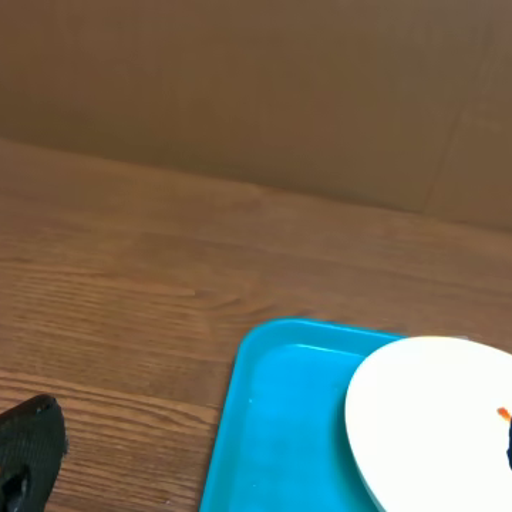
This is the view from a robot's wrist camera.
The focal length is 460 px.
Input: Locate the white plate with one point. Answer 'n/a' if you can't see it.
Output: (x=435, y=414)
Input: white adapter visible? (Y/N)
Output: N.
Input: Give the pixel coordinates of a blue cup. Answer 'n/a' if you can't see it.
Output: n/a
